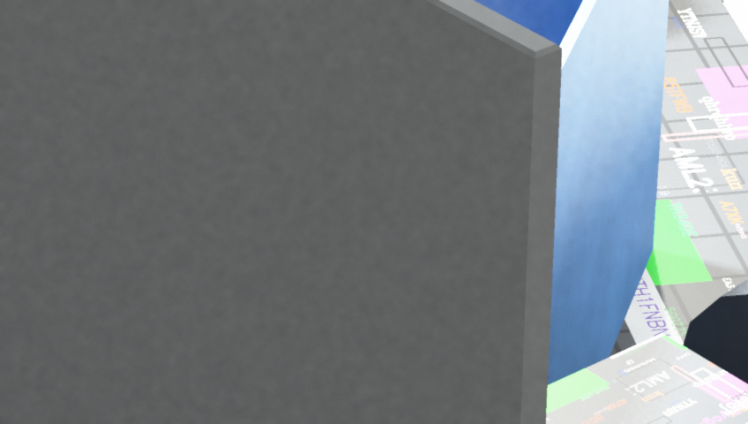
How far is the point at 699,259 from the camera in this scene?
155.0 cm

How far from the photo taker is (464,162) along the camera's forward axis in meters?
0.706

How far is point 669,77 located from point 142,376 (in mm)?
902

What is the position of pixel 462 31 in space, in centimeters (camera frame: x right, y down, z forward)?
(2.0, -4.0, 69.1)

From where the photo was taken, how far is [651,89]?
1.478m

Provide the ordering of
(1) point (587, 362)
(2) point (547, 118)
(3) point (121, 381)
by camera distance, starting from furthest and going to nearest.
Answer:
(1) point (587, 362), (3) point (121, 381), (2) point (547, 118)

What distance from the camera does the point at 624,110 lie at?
1.410 m

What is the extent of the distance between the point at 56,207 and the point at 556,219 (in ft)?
1.477

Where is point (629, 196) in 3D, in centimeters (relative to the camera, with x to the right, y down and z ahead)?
(11.9, -0.7, 146.0)

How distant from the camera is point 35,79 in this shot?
849 mm

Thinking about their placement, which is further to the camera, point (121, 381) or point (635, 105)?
point (635, 105)

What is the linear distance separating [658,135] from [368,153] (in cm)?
79.8

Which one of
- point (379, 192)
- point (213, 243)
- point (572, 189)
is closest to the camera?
point (379, 192)

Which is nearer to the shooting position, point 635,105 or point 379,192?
point 379,192

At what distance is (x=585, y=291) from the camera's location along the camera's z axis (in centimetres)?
137.8

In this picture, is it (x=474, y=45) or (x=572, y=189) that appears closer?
(x=474, y=45)

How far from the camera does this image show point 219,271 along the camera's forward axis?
0.805 metres

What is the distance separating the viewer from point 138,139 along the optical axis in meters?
0.816

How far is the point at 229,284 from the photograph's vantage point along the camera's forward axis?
80.3 cm

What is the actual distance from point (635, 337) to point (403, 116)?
780 mm

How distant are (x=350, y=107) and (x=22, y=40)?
0.479 ft

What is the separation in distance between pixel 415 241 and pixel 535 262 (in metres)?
0.040

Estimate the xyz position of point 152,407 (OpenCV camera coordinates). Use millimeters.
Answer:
(-60, 53, 855)
